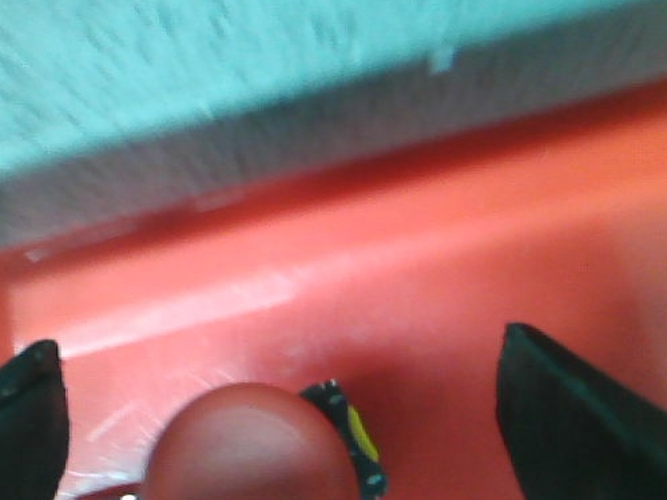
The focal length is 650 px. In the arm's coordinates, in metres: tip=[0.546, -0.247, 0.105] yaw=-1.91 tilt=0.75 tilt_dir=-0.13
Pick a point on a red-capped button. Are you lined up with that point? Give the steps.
Red-capped button: pixel (239, 459)
Where the gripper would land if lowered vertically: (287, 381)
Error right in the picture ≈ -0.006 m
Error up in the picture ≈ -0.013 m
Picture right, in the arm's axes = (cos(yaw), sin(yaw)) = (cos(-1.91), sin(-1.91)) = (-0.333, -0.943)
Picture up, in the arm's axes = (-sin(yaw), cos(yaw)) = (0.943, -0.333)
Move = error right × picture right + error up × picture up = -0.006 × (-0.333, -0.943) + (-0.013) × (0.943, -0.333) = (-0.010, 0.010) m
New position = tip + move = (0.546, -0.247) + (-0.010, 0.010) = (0.536, -0.237) m
Distance to move = √((-0.010)² + 0.010²) = 0.014 m
Lined up (within 0.02 m)? 0.014 < 0.02, so yes
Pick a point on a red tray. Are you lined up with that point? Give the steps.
Red tray: pixel (455, 272)
Where the gripper would land if lowered vertically: (287, 381)
Error right in the picture ≈ 0.036 m
Error up in the picture ≈ 0.033 m
Picture right, in the arm's axes = (cos(yaw), sin(yaw)) = (cos(-1.91), sin(-1.91)) = (-0.333, -0.943)
Picture up, in the arm's axes = (-sin(yaw), cos(yaw)) = (0.943, -0.333)
Move = error right × picture right + error up × picture up = 0.036 × (-0.333, -0.943) + 0.033 × (0.943, -0.333) = (0.019, -0.045) m
New position = tip + move = (0.546, -0.247) + (0.019, -0.045) = (0.565, -0.292) m
Distance to move = √(0.019² + (-0.045)²) = 0.049 m
Lined up (within 0.02 m)? 0.049 ≥ 0.02, so no
